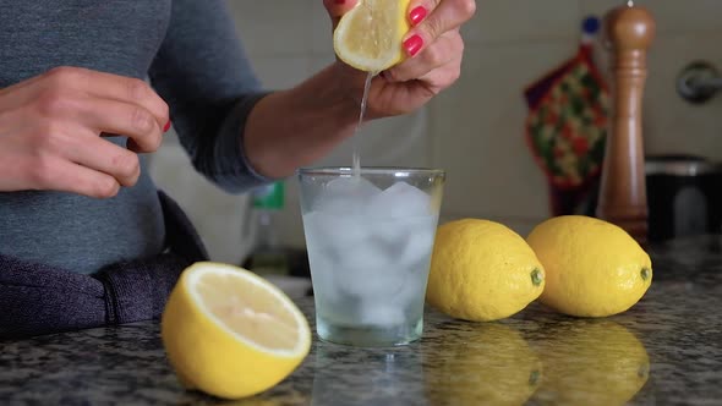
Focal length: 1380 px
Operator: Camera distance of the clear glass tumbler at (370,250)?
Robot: Around 736 mm.
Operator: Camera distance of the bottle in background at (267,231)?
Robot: Around 2023 mm.
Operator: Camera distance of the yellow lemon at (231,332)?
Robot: Around 642 mm.
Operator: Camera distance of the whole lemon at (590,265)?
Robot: Around 812 mm.
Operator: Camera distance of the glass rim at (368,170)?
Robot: Around 730 mm.
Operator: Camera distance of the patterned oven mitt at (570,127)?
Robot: Around 1675 mm.
